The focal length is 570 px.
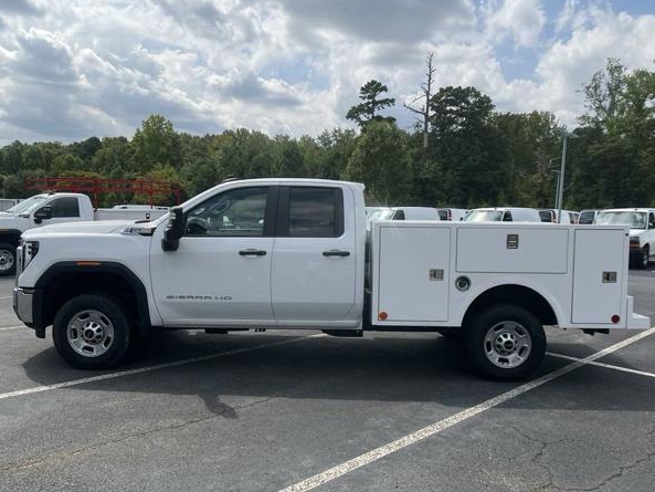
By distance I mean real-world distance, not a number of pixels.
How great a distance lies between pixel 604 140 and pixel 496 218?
39149mm

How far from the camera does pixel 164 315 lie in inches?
234

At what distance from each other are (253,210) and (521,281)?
9.32ft

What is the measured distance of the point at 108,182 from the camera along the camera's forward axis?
80.7 ft

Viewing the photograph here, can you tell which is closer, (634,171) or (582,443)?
(582,443)

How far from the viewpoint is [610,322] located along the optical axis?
5857mm

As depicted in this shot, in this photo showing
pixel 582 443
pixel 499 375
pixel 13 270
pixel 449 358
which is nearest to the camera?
pixel 582 443

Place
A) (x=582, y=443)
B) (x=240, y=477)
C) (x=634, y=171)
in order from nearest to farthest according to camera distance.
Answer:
1. (x=240, y=477)
2. (x=582, y=443)
3. (x=634, y=171)

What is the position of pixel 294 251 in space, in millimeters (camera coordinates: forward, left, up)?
(5825, 338, -56)

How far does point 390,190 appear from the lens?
40603 mm

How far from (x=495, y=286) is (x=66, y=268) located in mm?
4433

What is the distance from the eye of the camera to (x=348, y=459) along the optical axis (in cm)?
414

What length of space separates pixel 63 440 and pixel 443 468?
113 inches

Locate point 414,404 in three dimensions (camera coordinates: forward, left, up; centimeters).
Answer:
(537, -81, -148)

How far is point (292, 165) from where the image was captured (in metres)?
55.5

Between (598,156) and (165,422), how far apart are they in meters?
55.8

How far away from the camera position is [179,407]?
514cm

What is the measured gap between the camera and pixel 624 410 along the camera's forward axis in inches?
209

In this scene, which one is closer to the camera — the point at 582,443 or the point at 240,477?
the point at 240,477

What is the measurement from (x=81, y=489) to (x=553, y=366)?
5295 mm

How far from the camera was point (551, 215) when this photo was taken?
27505mm

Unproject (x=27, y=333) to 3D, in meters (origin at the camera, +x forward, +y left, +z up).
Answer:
(7.81, 4.13, -1.20)

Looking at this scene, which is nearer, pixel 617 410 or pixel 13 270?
pixel 617 410
